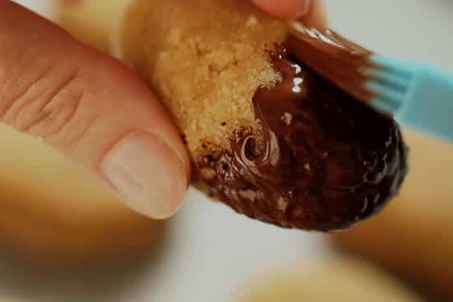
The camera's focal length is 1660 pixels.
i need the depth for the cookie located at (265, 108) 0.276 meters.
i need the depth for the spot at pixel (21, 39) 0.263 meters.
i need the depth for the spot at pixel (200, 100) 0.282 meters.
